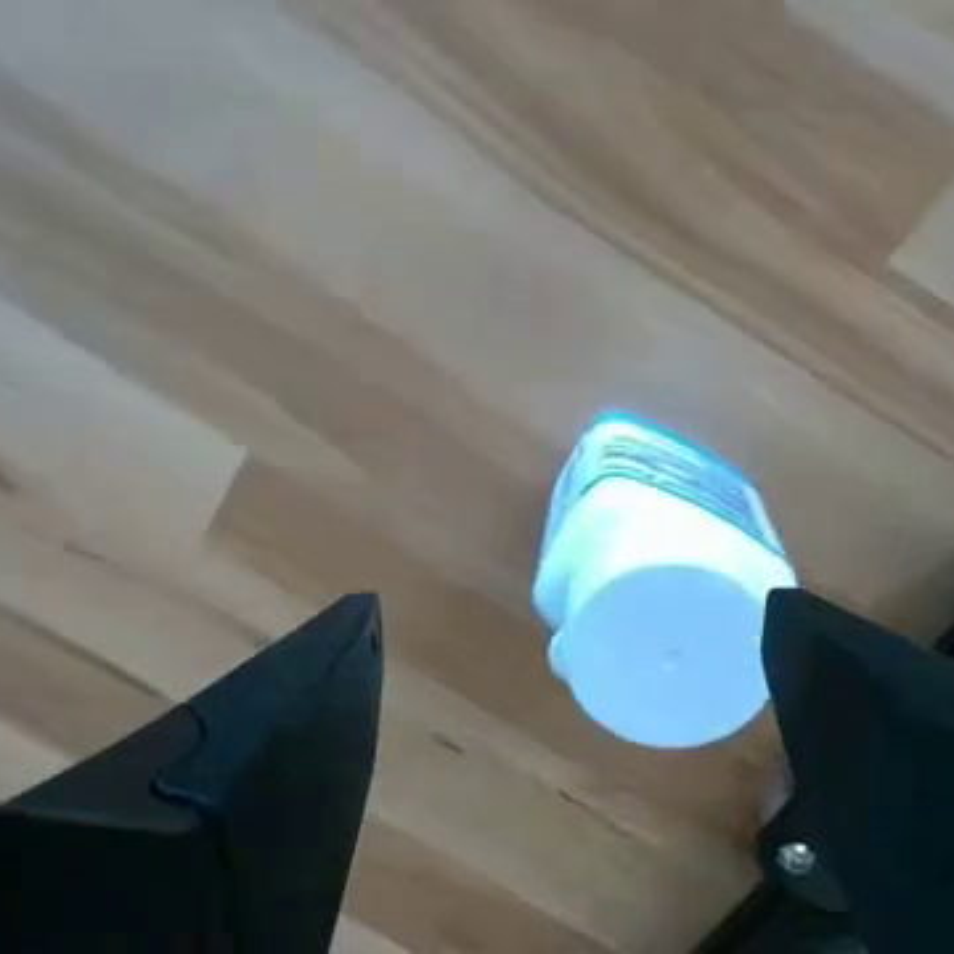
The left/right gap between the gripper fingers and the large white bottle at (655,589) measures 1.6 centimetres to the right.
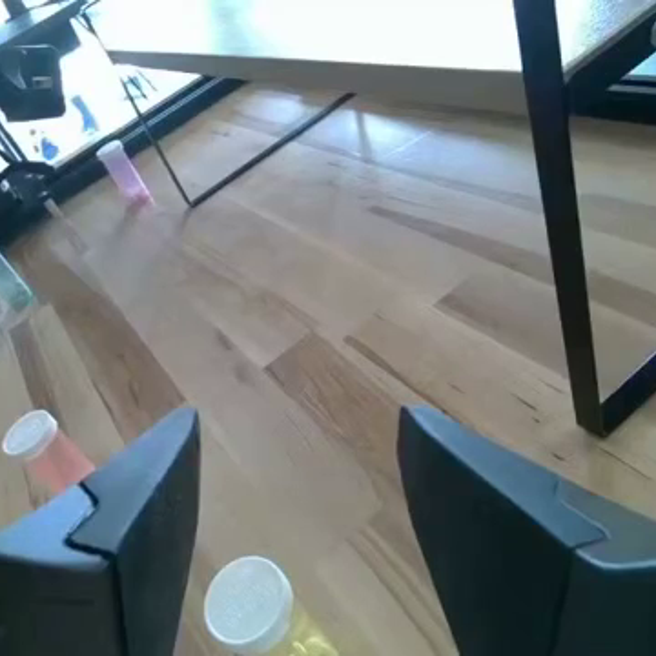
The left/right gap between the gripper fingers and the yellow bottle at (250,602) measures 1.1 centimetres to the left.
